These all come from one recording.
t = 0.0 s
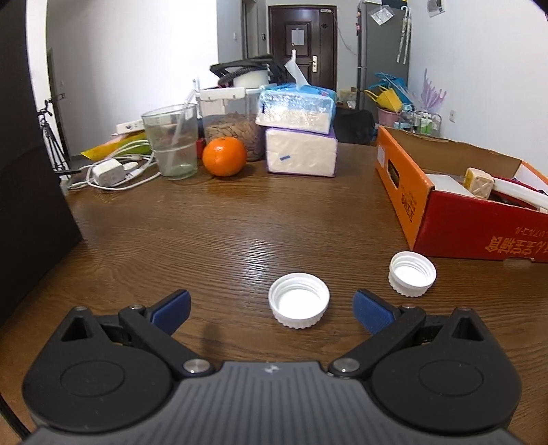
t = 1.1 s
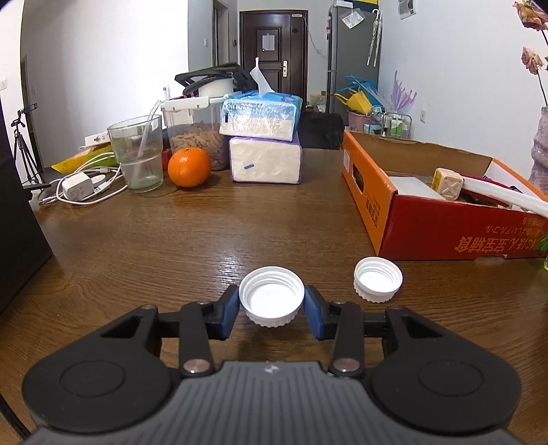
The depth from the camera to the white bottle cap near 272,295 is 5.7 inches.
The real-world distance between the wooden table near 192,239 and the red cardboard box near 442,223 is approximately 9.7 inches.
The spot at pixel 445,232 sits 8.0 inches from the camera.
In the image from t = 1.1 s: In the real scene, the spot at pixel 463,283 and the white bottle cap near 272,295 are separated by 7.8 inches, point to point.
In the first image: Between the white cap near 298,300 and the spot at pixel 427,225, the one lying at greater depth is the spot at pixel 427,225.
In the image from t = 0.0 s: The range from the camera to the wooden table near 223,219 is 11.0 inches.
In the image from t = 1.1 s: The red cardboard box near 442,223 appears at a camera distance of 7.7 inches.
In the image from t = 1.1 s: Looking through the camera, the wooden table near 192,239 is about 10.2 inches away.
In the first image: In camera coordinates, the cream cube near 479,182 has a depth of 11.6 inches.
